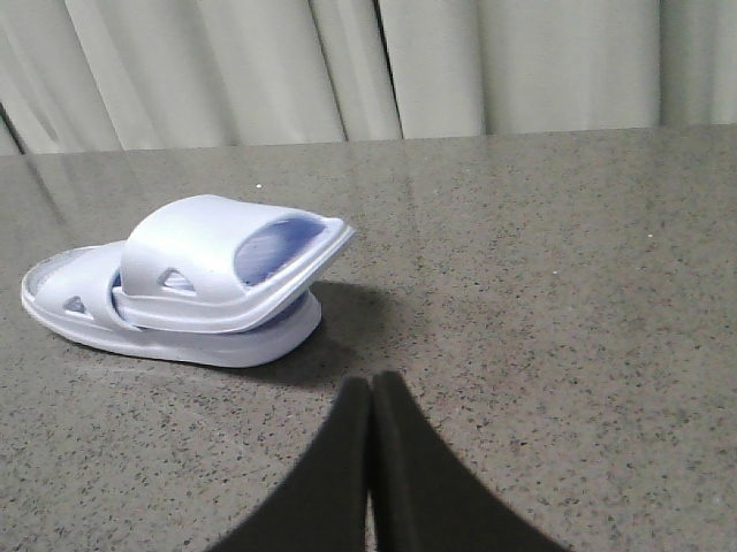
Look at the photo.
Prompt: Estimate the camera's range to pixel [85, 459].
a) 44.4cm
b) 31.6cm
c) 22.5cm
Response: b) 31.6cm

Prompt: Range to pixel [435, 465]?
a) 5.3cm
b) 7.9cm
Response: b) 7.9cm

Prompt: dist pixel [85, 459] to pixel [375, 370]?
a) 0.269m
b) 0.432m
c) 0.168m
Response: c) 0.168m

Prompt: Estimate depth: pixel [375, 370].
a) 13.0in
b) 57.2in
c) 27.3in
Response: a) 13.0in

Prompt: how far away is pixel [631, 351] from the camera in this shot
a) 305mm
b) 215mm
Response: a) 305mm

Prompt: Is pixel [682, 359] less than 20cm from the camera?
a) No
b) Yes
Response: a) No

